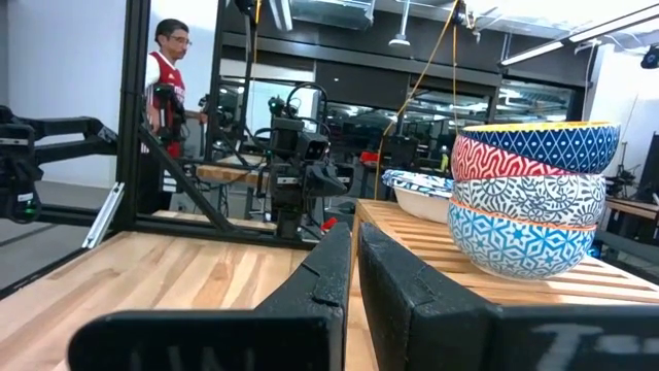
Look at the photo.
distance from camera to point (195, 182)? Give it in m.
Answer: 0.75
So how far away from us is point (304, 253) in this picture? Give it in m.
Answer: 0.75
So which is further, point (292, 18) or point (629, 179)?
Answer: point (292, 18)
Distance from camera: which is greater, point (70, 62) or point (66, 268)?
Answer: point (70, 62)
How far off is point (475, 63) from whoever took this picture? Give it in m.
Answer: 4.36
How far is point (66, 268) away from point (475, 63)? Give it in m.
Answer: 4.79
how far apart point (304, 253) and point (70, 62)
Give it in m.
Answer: 3.89
